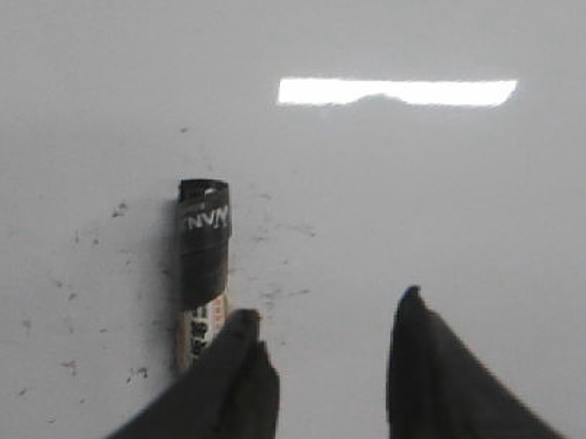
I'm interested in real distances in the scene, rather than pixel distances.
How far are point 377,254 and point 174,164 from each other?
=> 0.097 m
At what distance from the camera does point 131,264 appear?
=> 0.309 m
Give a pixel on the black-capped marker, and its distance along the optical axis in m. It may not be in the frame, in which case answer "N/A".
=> 202,245, 0.282 m
